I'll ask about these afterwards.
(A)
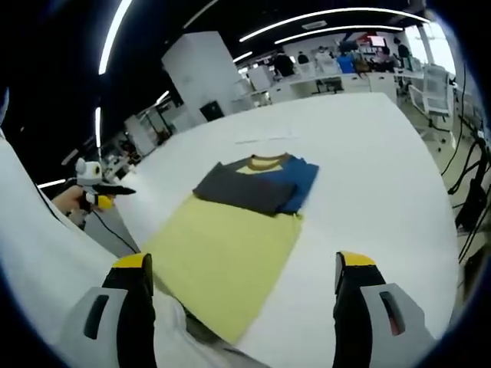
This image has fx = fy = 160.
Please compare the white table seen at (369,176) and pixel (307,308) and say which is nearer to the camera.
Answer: pixel (307,308)
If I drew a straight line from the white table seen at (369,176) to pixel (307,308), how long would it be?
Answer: ~0.278m
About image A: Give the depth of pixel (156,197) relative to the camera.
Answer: ~0.629m
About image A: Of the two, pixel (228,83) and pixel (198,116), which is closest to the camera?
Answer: pixel (198,116)
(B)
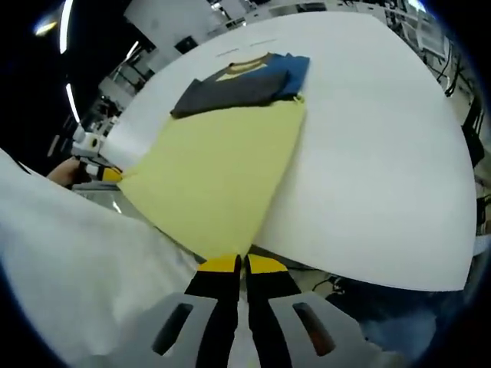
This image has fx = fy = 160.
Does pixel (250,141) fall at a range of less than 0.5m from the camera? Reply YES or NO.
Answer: YES
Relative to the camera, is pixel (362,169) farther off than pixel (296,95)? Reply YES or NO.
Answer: NO
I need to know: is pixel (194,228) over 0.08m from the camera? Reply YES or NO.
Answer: YES
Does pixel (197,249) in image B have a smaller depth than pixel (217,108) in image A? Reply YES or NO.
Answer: YES
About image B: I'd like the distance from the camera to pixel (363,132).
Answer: ~0.146m
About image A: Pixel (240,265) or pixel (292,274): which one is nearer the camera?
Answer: pixel (292,274)
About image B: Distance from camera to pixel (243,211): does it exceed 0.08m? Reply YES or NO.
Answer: YES
